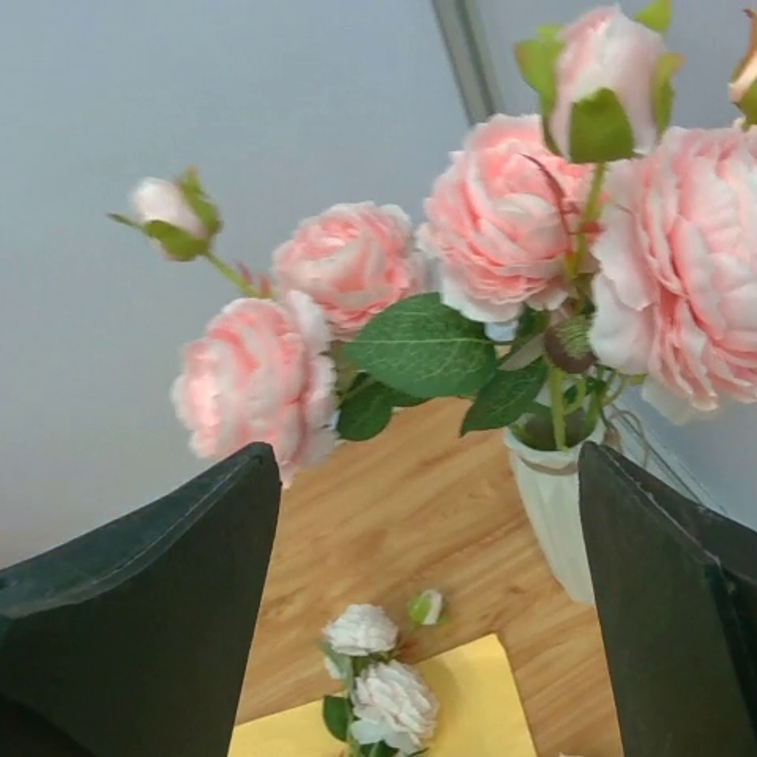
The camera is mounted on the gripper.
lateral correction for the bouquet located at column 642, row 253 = right
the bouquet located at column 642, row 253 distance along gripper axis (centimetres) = 5
